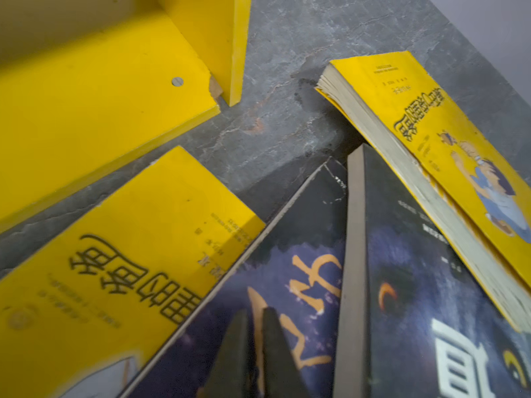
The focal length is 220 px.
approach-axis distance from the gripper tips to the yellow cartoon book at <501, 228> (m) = 0.07
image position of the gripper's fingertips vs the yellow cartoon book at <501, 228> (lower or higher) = lower
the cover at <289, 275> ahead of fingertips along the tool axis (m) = 0.02
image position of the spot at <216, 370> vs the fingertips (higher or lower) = lower
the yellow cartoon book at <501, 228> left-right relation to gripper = right
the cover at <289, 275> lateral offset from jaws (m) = right by 0.02
